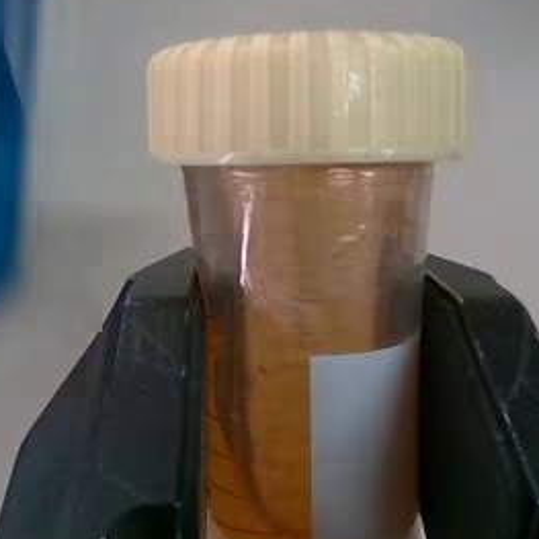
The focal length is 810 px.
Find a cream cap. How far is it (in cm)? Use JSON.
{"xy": [285, 99], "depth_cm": 7.4}
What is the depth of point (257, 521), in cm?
8.2
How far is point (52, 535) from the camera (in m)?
0.059
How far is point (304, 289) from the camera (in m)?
0.077
